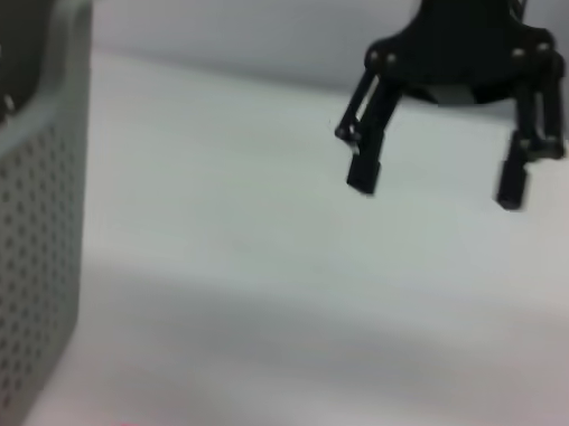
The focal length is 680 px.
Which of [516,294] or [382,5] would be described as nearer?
[516,294]

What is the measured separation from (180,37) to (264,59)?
10.8cm

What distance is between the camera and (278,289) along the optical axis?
0.445 meters

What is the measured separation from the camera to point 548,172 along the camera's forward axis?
68.4 centimetres

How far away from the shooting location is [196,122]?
68.1 cm

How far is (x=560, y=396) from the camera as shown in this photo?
392mm

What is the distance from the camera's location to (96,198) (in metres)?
0.517

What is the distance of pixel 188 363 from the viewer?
37.0cm

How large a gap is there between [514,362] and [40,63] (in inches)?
12.39

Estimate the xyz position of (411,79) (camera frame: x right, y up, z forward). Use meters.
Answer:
(0.058, 0.061, 0.315)

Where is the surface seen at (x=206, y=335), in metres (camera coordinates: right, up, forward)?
(-0.045, -0.071, 0.392)

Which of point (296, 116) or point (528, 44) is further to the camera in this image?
point (296, 116)

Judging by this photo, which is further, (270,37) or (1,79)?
(270,37)

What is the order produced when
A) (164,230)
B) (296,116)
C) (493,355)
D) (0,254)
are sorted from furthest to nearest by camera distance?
1. (296,116)
2. (164,230)
3. (493,355)
4. (0,254)

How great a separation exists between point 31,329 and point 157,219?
0.212 meters

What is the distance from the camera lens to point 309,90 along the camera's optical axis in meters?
0.827

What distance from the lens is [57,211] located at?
30.2cm

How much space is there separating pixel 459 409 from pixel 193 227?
0.225 m

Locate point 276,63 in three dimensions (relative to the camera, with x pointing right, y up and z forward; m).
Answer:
(-0.010, 0.188, 0.850)

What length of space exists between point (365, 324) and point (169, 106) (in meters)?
0.382

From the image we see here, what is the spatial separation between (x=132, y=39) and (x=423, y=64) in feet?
2.001

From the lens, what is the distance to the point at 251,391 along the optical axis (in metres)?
0.358

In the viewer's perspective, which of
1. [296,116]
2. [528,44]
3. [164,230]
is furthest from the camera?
[296,116]
